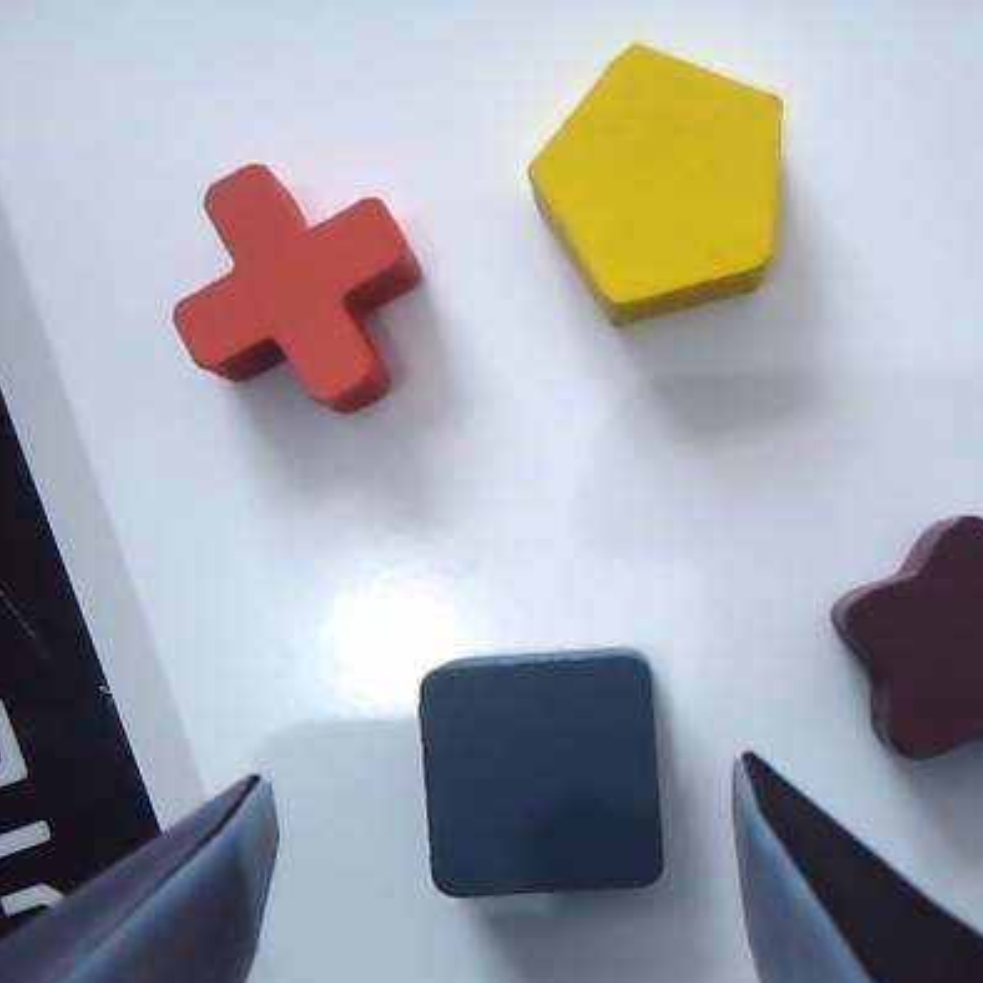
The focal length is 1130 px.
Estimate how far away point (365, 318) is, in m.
0.172
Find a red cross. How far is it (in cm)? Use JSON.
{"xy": [300, 283], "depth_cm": 16.0}
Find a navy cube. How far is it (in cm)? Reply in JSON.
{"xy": [540, 769], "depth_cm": 15.9}
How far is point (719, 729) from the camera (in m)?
0.170
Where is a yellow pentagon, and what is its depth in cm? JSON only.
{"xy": [659, 175], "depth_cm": 15.8}
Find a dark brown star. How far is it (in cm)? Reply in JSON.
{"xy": [971, 637], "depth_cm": 15.6}
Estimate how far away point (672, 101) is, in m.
0.158
